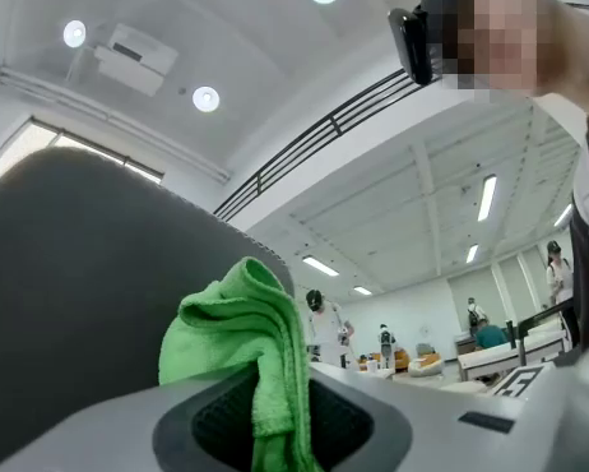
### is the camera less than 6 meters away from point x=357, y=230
yes

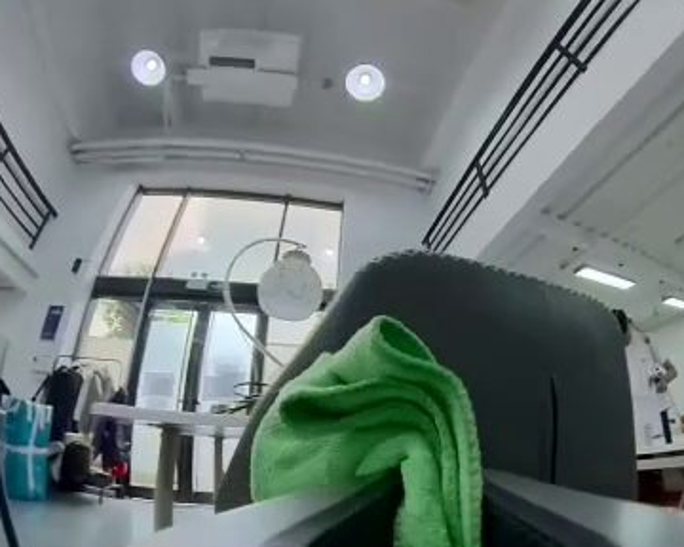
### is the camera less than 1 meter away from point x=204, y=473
no

